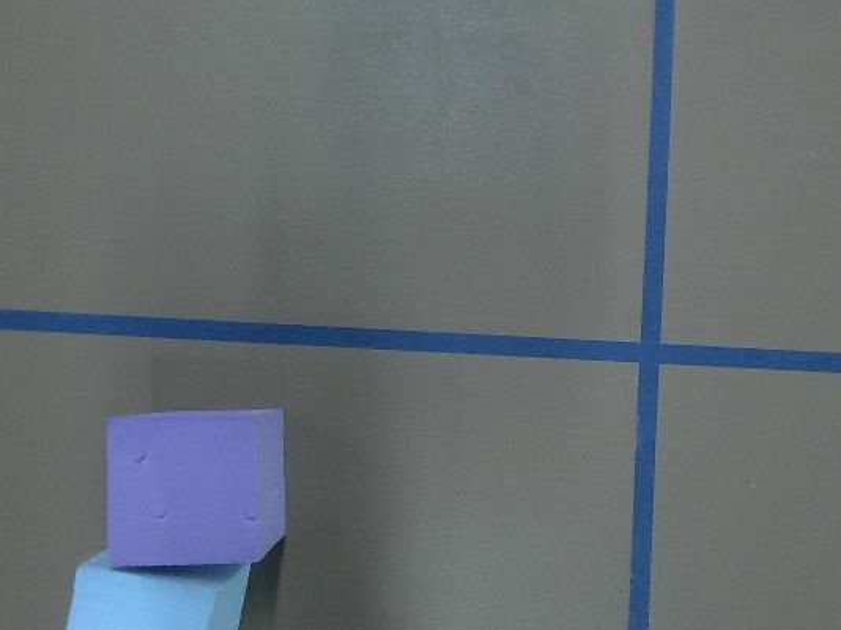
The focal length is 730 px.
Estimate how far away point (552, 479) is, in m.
0.359
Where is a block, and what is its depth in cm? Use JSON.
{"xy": [196, 479], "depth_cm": 29.7}
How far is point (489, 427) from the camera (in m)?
0.360
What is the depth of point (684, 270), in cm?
36.4
